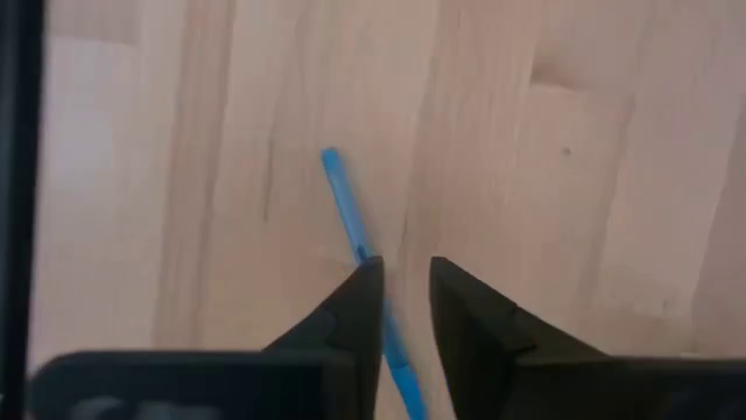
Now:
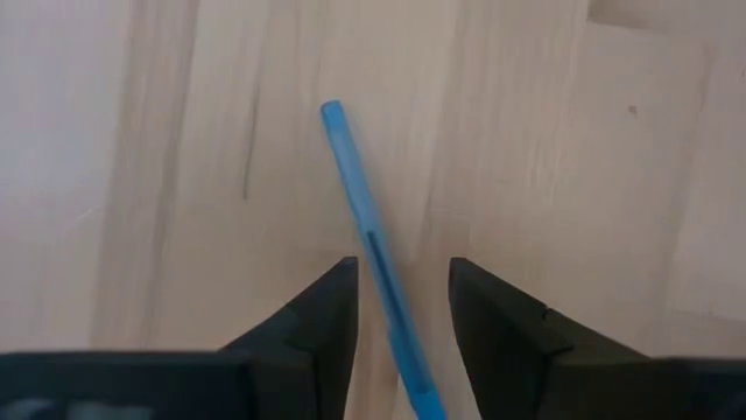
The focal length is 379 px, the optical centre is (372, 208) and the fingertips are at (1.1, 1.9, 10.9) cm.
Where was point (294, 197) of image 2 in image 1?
[302, 220]
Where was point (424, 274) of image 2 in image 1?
[402, 279]
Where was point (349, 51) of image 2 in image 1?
[342, 109]
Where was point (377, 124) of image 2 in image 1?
[364, 164]
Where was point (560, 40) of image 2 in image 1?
[509, 99]
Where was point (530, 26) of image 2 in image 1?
[485, 88]
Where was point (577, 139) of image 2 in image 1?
[522, 174]
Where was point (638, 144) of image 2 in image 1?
[571, 177]
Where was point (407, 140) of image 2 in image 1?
[387, 176]
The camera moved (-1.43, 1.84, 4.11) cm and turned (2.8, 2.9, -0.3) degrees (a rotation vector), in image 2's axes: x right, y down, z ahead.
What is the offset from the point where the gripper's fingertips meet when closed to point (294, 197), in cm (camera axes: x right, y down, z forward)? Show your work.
Same point in image 1: (302, 220)
Lens distortion: small
With the camera's turn undone = (302, 220) rotated by (-2.8, -2.9, 0.3) degrees = (282, 238)
Shift in y = 238 - 197 = 41 px
Pixels from centre = 238 - 208 = 30 px
Depth = (focal length · move down - pixels from centre · move ahead) / shift = (379 · 1.84 - 30 · 4.11) / 41 = (697.36 - 123.3) / 41 = 574.06 / 41 = 14.0 cm
Right of the camera = (x - centre x) · depth / focal length = (294 - 372) · 14.0 / 379 = -2.9 cm
Down from the camera = (y - centre y) · depth / focal length = (197 - 208) · 14.0 / 379 = -0.4 cm
Offset = (right, down, depth) - fingertips = (-2.9, -0.4, 14.0) - (1.1, 1.9, 10.9) = (-4.0, -2.3, 3.1) cm
Would the fingertips close on that exact spot? no
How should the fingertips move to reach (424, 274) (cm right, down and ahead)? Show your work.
Same point in image 1: (402, 279)
Lens distortion: small
With the camera's turn undone = (402, 279) rotated by (-2.8, -2.9, 0.3) degrees = (383, 298)
Shift in x = 383 - 424 = -41 px
Pixels from centre = 383 - 372 = 11 px
Depth = (focal length · move right - pixels from centre · move ahead) / shift = (379 · (-1.43) - 11 · 4.11) / (-41) = (-541.97 - 45.21) / (-41) = -587.18 / (-41) = 14.3 cm
Right of the camera = (x - centre x) · depth / focal length = (424 - 372) · 14.3 / 379 = 2.0 cm
Down from the camera = (y - centre y) · depth / focal length = (274 - 208) · 14.3 / 379 = 2.5 cm
Offset = (right, down, depth) - fingertips = (2.0, 2.5, 14.3) - (1.1, 1.9, 10.9) = (0.9, 0.6, 3.4) cm
Would the fingertips close on that exact spot? no
